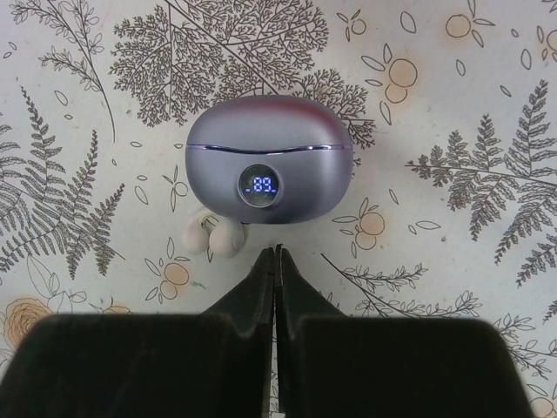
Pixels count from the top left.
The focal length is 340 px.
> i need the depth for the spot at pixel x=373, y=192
It's about 0.140 meters away.
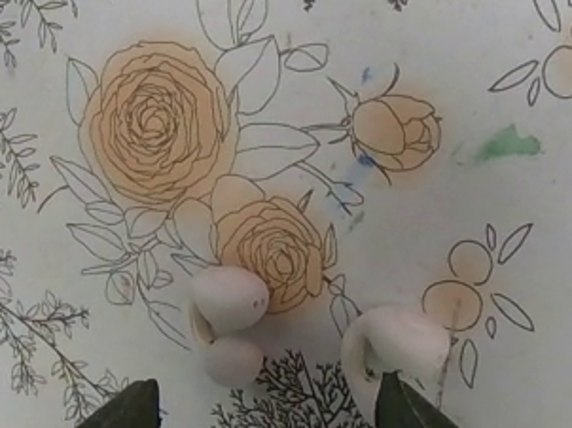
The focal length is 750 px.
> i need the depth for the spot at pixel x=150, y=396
It's about 0.136 meters away.
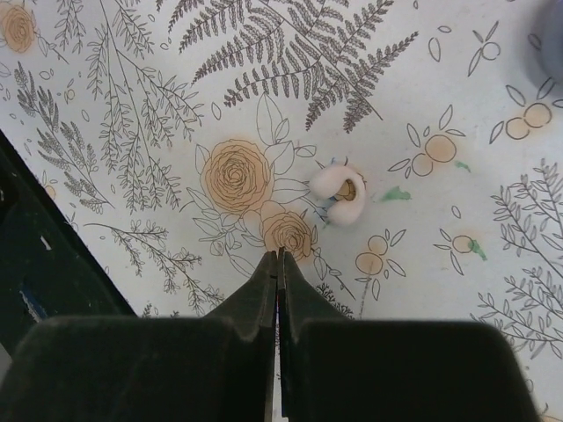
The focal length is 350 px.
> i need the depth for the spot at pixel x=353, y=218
It's about 0.165 meters away.
